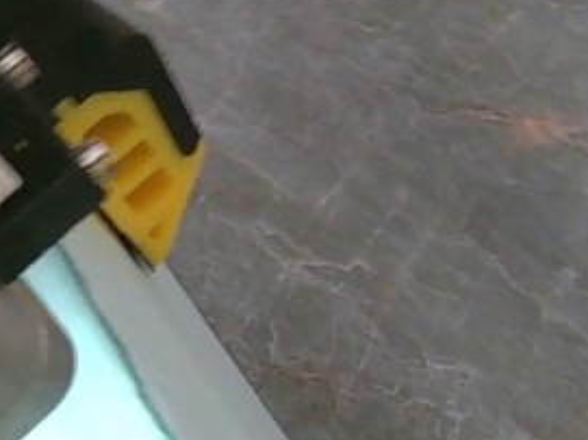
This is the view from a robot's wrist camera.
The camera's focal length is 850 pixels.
Which is nearest the camera out of pixel (x=435, y=135) and pixel (x=40, y=315)?
Options: pixel (x=40, y=315) | pixel (x=435, y=135)
pixel (x=40, y=315)
Checking: how far is pixel (x=567, y=265) from pixel (x=113, y=430)?
Options: 15 centimetres | 40 centimetres | 25 centimetres | 64 centimetres
15 centimetres
distance camera pixel (x=491, y=9)
Options: 30 centimetres | 60 centimetres
30 centimetres
How far does pixel (x=29, y=16) lie from the point of view of this shot?
Options: 14 centimetres | 8 centimetres
14 centimetres
